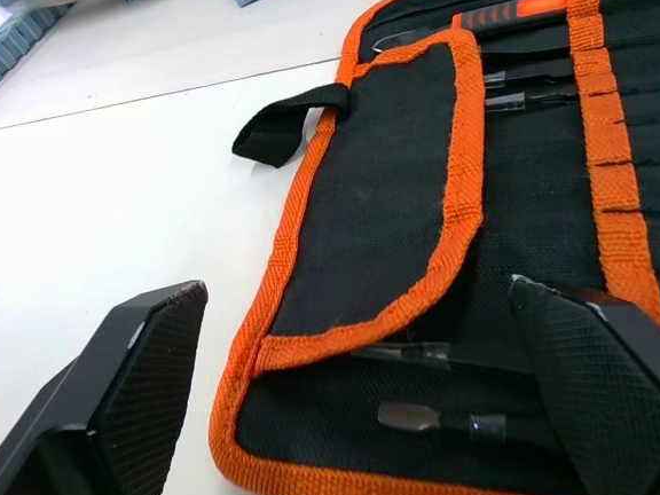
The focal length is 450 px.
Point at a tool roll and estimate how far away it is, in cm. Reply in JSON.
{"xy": [398, 387], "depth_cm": 10.7}
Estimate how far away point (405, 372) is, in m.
0.108
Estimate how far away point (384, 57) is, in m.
0.184
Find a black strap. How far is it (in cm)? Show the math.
Pixel: (270, 138)
Opposite edges: (247, 157), (337, 83)
Span in pixels = √((337 − 247)² + (157 − 83)²) = 117 px
True span ≈ 4.6 cm
Depth = focal length × true span / span in pixels = 450 × 4.6 / 117 = 17.7 cm
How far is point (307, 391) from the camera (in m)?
0.114
